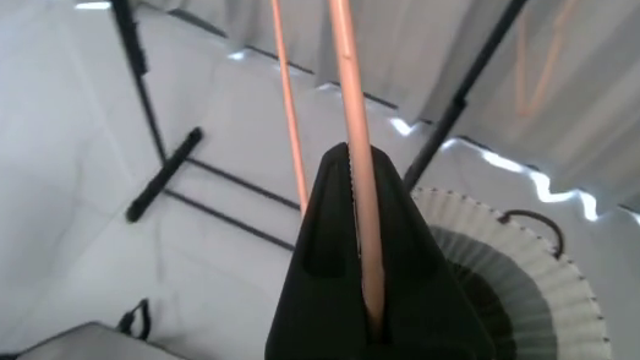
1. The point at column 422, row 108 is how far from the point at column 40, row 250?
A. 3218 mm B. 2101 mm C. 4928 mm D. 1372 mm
D.
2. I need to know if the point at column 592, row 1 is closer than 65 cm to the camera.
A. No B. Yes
A.
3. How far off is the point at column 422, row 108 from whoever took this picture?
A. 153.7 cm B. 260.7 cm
A.
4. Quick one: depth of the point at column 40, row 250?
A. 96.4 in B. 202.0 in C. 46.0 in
C.
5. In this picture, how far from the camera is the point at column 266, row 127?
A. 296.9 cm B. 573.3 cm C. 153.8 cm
C.
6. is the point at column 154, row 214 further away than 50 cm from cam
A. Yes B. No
A.
